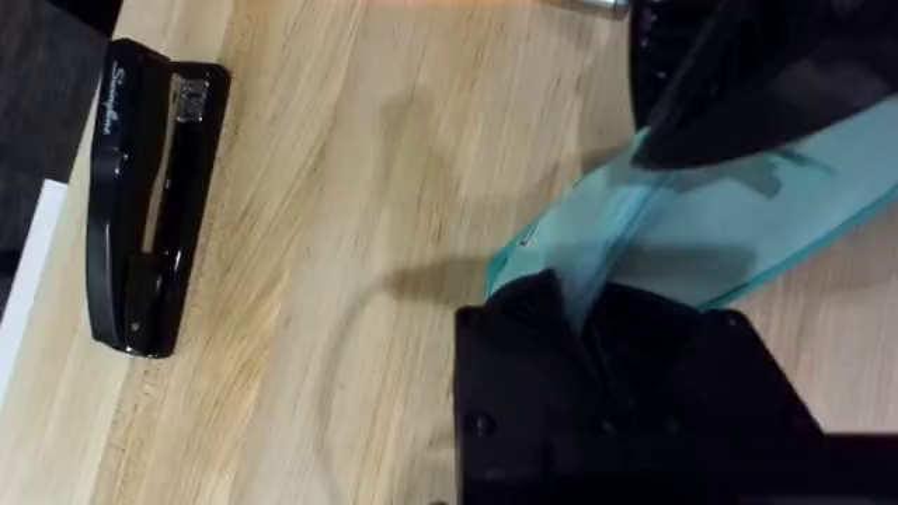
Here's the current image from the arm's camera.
- Can you tell me which is farther away, the teal cloth or the black stapler?
- The black stapler
- Give the true size of the black stapler along its longest axis. Report lengths in centimeters.
- 16.6 cm
